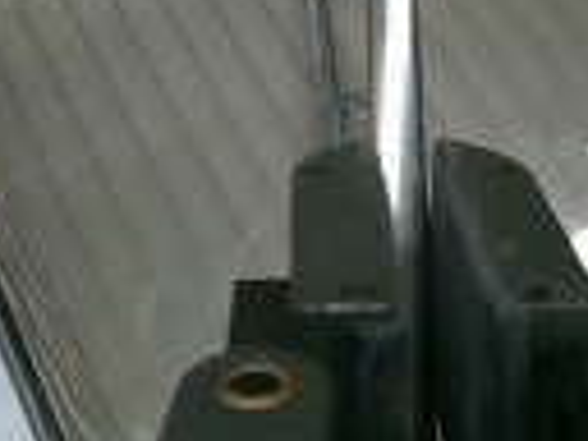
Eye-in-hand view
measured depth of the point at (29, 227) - 0.218 metres
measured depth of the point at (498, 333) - 0.075 metres
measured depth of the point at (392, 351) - 0.075 metres
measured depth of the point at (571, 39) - 0.230 metres
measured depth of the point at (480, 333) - 0.078 metres
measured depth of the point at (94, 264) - 0.214 metres
